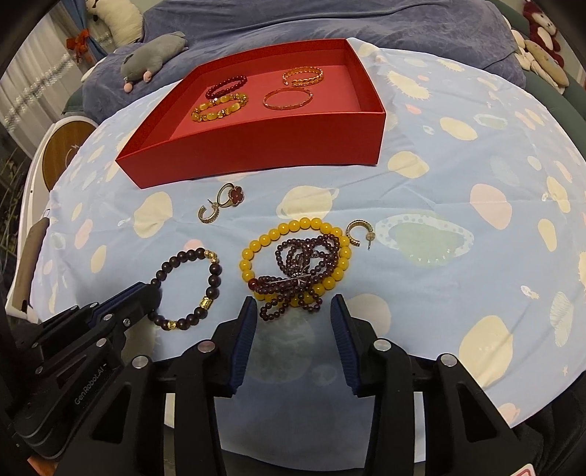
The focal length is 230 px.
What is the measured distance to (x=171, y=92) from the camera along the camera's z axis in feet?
0.759

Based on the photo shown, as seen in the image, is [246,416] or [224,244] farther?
[224,244]

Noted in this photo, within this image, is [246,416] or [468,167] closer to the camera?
[246,416]

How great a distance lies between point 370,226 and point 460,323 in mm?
86

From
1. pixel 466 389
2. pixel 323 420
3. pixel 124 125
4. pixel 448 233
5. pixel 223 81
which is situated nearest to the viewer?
pixel 466 389

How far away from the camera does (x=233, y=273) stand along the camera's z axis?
0.474ft

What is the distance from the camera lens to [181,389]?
53 mm

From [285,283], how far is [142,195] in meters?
0.187

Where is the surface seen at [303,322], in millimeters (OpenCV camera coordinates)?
(6, 47, 122)

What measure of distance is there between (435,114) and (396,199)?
14.7cm

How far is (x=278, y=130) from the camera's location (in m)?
0.145

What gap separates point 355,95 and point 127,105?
1.157m

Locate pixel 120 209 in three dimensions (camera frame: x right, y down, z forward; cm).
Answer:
(-19.7, -3.5, 20.5)

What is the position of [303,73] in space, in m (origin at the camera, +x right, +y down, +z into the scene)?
(0.015, -0.241, 0.271)

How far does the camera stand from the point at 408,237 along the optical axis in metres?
0.135

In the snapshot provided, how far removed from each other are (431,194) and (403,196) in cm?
2.5

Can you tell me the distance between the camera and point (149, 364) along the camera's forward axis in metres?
0.062

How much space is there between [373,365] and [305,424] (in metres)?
0.067

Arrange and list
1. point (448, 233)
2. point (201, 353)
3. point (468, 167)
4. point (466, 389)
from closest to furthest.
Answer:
point (466, 389), point (201, 353), point (448, 233), point (468, 167)

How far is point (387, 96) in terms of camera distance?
8.12 inches

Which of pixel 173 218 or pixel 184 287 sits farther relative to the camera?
pixel 173 218

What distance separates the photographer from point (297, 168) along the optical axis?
17.6cm

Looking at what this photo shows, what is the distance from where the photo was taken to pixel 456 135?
173mm
